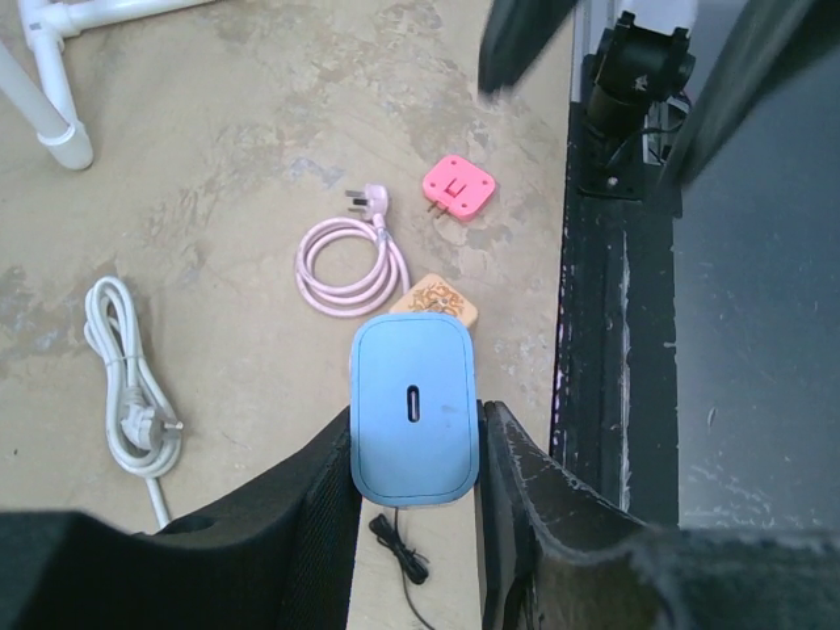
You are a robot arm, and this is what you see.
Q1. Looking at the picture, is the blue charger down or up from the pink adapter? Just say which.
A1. Down

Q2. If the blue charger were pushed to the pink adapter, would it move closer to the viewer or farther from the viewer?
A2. Farther

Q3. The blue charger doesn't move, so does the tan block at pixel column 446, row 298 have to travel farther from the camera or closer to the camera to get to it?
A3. Closer

